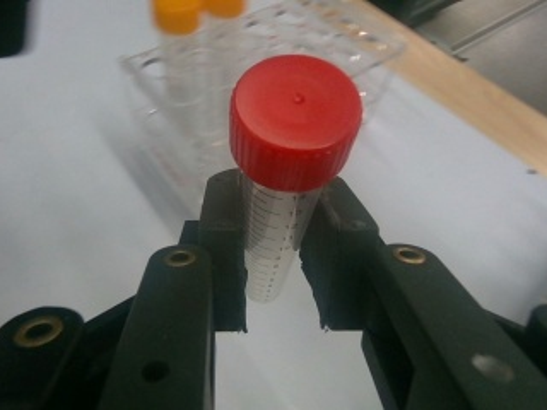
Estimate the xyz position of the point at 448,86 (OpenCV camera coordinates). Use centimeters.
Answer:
(16.9, -11.5, 37.3)

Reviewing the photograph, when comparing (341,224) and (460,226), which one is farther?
(460,226)

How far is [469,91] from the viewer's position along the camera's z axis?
0.372 meters

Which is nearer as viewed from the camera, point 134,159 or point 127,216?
point 127,216

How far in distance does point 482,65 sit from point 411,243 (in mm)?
1650

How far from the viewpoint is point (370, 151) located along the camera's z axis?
11.17 inches

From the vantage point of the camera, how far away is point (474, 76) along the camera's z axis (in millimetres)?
386

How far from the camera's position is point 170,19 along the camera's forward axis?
0.147 m

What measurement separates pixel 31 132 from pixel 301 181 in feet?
0.860

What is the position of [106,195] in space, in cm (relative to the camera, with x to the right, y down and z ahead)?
(-10.8, -0.6, 23.3)

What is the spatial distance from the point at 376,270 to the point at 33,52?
0.341 metres

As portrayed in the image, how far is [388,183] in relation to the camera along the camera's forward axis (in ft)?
0.884

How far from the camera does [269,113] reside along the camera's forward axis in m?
0.059

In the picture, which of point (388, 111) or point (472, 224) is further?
point (388, 111)

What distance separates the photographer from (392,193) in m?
0.265

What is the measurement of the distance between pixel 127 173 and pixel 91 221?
4.1 centimetres

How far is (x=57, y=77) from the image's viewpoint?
0.925ft

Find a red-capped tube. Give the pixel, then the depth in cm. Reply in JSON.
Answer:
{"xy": [286, 171], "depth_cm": 6.1}
